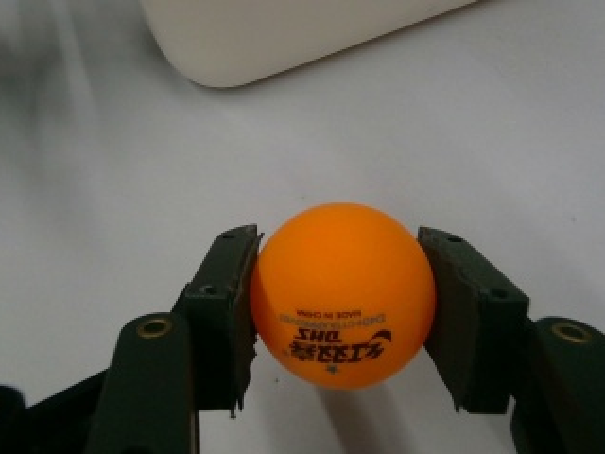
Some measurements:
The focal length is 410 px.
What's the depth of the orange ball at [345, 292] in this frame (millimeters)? About 62 mm
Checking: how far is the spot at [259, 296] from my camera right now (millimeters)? About 72 mm
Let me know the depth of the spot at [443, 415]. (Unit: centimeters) About 12.4 cm
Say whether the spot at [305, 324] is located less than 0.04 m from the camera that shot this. No
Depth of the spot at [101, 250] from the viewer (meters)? About 0.164 m
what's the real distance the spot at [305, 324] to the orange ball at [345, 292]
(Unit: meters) About 0.008 m
